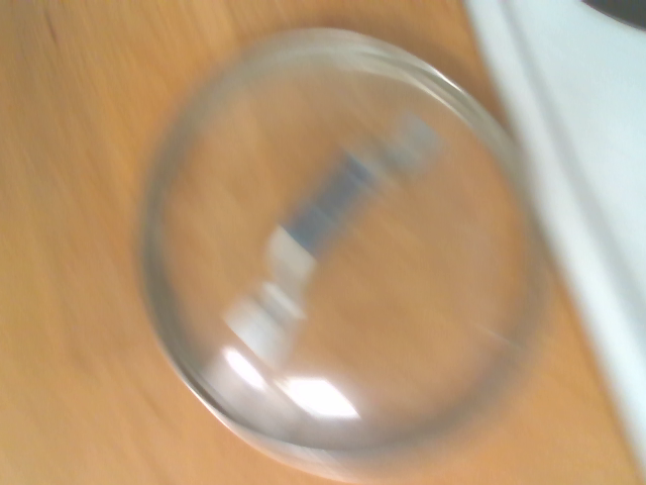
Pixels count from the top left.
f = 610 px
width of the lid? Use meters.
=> 0.195 m
